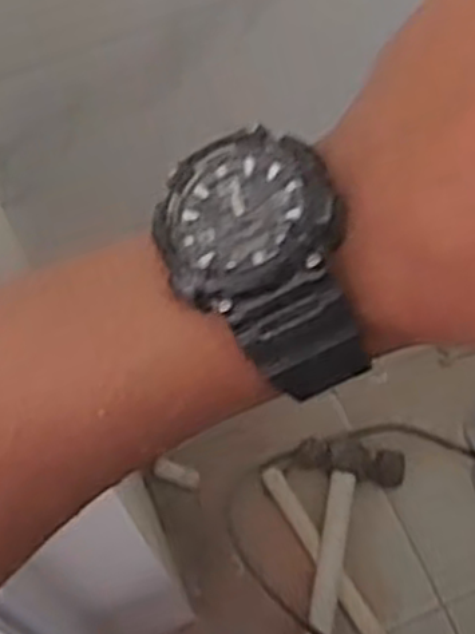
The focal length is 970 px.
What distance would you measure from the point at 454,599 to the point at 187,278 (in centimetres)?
81.1

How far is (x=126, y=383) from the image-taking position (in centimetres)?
24.2

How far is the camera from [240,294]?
0.230 metres

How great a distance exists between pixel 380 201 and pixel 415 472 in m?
0.824

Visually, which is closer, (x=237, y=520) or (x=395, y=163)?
(x=395, y=163)

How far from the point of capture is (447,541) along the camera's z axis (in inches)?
38.78

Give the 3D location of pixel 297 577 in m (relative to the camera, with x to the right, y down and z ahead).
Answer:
(0.060, 0.259, 0.961)

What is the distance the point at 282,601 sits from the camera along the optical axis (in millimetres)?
944

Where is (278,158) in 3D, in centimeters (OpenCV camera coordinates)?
(1.0, -4.0, 24.1)

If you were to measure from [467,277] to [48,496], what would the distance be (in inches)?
4.87

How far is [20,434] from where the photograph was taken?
24.1 centimetres

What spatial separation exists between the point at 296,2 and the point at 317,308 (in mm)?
349

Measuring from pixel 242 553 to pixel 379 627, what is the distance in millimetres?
152

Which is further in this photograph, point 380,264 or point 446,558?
point 446,558

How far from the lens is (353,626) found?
3.099 ft

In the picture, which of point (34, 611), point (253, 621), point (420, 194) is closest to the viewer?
point (420, 194)

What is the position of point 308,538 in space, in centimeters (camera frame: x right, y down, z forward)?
(7.2, 22.5, 98.4)

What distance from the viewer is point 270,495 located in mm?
1008

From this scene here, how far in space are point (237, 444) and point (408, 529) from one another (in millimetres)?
200

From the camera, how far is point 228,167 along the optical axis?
0.808 ft

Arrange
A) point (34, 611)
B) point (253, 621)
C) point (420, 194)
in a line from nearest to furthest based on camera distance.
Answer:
point (420, 194)
point (34, 611)
point (253, 621)

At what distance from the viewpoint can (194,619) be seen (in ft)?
3.163
